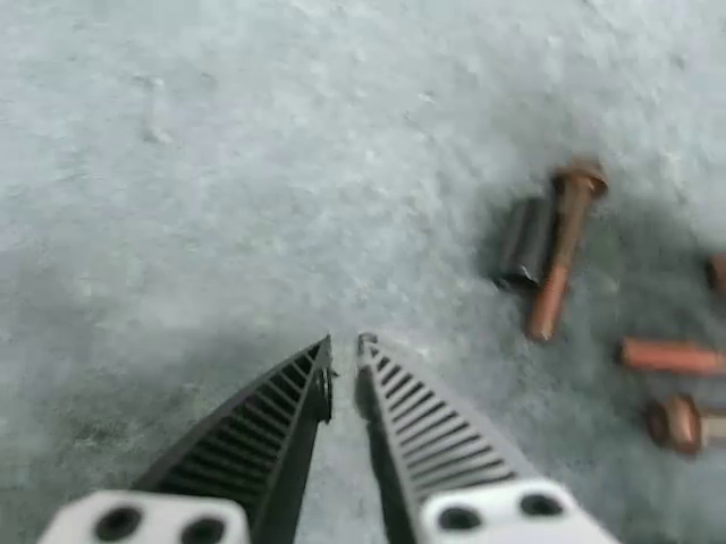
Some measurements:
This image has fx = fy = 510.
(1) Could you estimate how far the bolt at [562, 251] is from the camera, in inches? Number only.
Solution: 7.2
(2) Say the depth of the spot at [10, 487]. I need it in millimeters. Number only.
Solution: 171
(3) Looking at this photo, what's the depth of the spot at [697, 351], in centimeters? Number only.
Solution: 16.7
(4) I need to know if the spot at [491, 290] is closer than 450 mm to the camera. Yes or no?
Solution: Yes
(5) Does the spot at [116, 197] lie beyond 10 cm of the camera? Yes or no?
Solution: Yes
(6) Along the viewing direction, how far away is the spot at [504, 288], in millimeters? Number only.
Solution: 187
